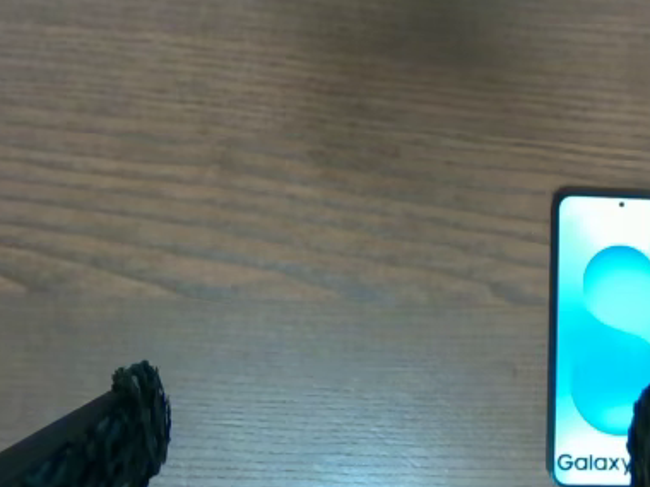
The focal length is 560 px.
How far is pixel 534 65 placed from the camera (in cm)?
30.1

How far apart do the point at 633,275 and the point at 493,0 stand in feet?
0.572

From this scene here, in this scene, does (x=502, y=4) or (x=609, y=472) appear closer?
(x=609, y=472)

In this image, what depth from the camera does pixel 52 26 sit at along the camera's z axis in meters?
0.310

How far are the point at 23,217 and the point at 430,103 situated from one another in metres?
0.221

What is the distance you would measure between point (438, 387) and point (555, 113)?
0.544 feet

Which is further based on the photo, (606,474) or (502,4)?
(502,4)

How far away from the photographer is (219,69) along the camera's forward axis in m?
0.306

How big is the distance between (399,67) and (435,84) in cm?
2.2

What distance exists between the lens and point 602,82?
0.300 meters

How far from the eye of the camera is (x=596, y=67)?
300mm

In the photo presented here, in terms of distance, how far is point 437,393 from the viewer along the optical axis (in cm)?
29.4

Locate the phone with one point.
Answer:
(620, 340)

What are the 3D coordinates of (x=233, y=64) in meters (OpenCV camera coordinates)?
(-0.049, -0.097, 0.306)

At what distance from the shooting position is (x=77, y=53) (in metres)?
0.309

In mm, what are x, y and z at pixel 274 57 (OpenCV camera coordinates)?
(-27, -102, 306)

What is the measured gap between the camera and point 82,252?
0.304 meters
